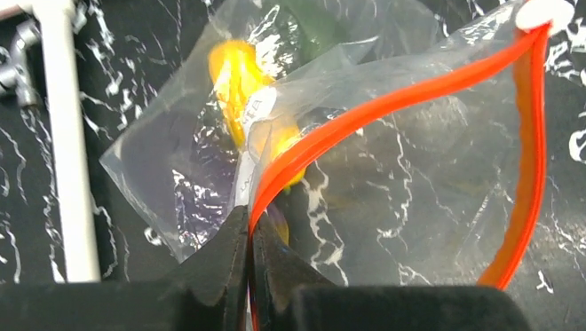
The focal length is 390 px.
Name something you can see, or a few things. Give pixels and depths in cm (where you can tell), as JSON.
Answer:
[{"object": "zip-top bag", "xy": [384, 177], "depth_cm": 29.7}, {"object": "red-orange zipper strip", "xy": [419, 88]}, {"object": "white slider", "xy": [543, 10], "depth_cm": 14.3}]

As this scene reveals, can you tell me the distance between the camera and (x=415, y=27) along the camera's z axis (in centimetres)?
30.5

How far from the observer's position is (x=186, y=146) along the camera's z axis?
317 mm

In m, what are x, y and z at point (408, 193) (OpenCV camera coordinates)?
(0.085, 0.021, 0.294)

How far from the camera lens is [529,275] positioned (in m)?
0.28

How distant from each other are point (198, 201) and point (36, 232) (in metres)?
0.16

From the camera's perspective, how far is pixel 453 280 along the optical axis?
0.28 m

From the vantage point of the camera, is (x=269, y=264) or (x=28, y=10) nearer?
(x=269, y=264)

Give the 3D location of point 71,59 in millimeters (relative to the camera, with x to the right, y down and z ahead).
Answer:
(-195, -93, 320)

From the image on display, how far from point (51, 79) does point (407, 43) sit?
29.6cm

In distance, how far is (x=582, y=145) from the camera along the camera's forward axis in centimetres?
28.3

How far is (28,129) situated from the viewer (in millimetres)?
340

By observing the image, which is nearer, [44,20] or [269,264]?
[269,264]

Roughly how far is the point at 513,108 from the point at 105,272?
13.77 inches

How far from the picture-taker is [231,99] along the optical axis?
299 millimetres

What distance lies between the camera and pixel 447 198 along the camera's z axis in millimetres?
290

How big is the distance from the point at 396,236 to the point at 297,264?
217 mm

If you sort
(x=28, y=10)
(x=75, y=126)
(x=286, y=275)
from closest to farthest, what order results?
(x=286, y=275) < (x=75, y=126) < (x=28, y=10)
